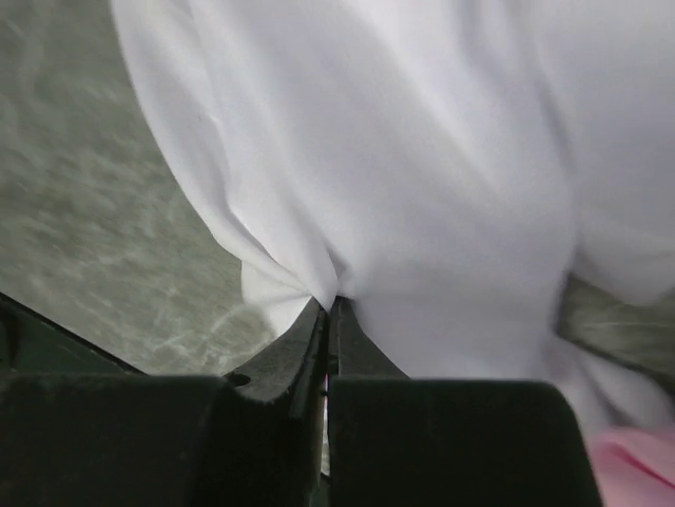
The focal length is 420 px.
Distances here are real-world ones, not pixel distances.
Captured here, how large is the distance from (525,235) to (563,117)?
47 mm

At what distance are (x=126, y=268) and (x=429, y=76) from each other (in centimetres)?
22.7

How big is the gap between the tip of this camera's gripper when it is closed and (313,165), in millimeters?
54

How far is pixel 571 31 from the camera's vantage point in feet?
0.474

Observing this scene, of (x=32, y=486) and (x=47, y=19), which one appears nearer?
(x=32, y=486)

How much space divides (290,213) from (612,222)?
0.130 m

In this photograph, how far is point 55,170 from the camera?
0.252 metres

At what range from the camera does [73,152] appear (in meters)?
0.241

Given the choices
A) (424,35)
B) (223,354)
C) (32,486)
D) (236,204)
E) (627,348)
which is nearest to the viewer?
(32,486)

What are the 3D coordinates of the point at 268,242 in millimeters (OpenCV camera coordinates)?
(-31, -4, 168)

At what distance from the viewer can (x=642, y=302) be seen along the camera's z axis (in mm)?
183

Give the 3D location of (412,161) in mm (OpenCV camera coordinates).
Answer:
(27, -36, 164)

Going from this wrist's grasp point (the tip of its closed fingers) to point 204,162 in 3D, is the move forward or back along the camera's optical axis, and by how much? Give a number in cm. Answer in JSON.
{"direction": "forward", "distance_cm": 3.0}

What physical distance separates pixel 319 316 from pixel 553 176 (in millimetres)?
111

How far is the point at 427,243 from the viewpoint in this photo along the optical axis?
0.171 metres

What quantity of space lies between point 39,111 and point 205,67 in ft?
0.439

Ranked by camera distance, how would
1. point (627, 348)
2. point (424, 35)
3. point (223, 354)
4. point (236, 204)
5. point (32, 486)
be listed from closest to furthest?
point (32, 486)
point (424, 35)
point (236, 204)
point (627, 348)
point (223, 354)

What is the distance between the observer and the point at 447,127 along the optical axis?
6.24 inches

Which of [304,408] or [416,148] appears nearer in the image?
[304,408]

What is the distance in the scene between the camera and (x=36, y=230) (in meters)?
0.284

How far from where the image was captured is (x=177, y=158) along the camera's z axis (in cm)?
18.7

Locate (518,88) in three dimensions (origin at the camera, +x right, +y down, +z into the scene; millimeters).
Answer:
(64, -61, 153)

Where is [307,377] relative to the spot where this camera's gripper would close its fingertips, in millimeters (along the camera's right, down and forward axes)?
(-2, 6, -70)

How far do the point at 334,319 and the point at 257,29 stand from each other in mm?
119

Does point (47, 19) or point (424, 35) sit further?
point (47, 19)

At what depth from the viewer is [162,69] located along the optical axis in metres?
0.177

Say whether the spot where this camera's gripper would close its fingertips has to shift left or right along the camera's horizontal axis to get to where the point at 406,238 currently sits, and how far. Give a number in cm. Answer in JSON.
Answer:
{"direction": "right", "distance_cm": 3.0}
